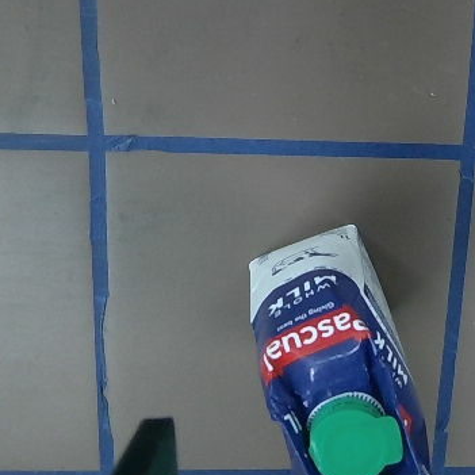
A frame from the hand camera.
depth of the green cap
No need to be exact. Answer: 24 centimeters.
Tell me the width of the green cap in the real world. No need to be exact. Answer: Something like 3 centimeters.
